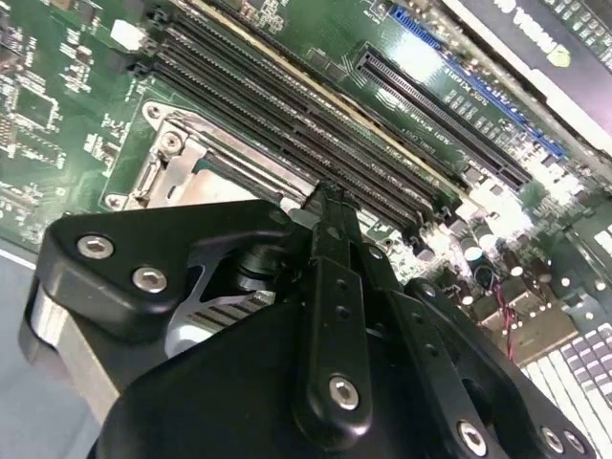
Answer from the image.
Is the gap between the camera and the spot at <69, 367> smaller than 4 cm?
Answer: no
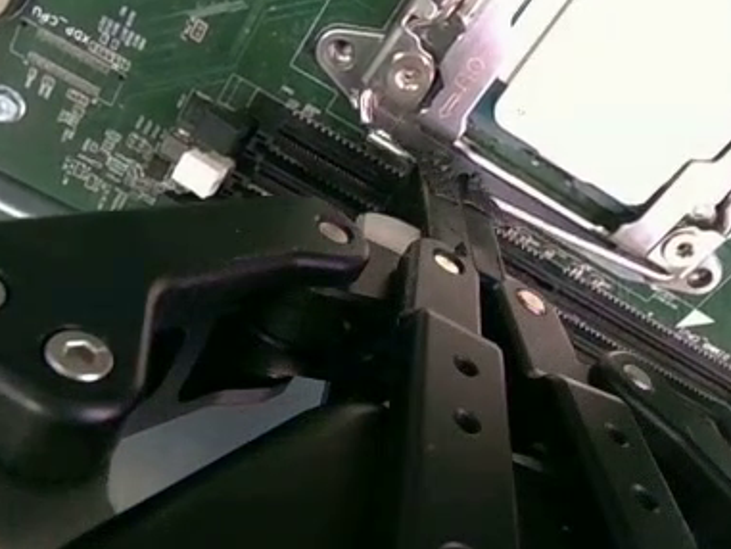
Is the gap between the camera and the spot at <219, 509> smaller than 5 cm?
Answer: no
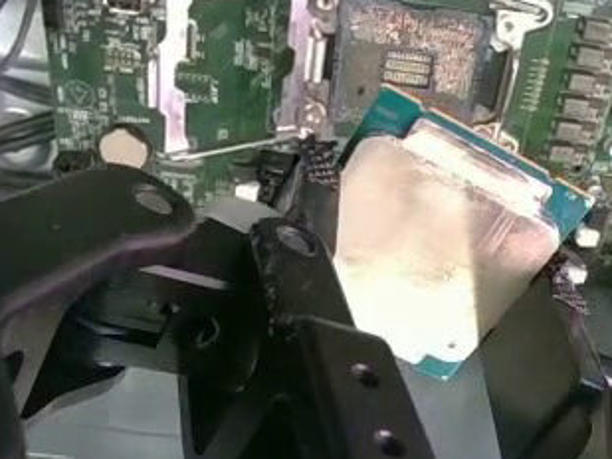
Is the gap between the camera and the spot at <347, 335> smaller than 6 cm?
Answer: no
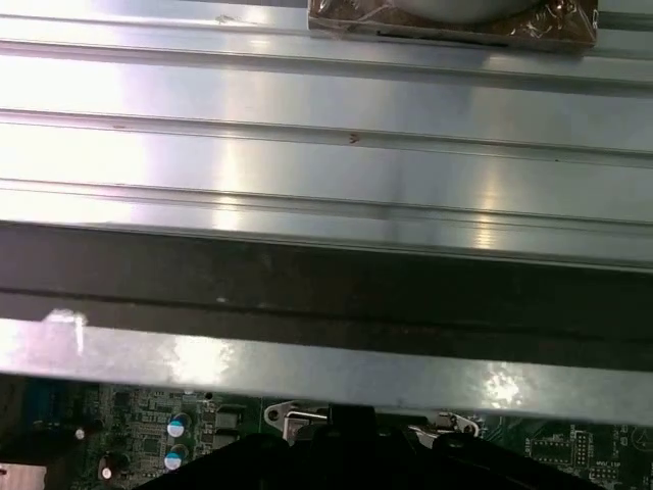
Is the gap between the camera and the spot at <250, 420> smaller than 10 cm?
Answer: no
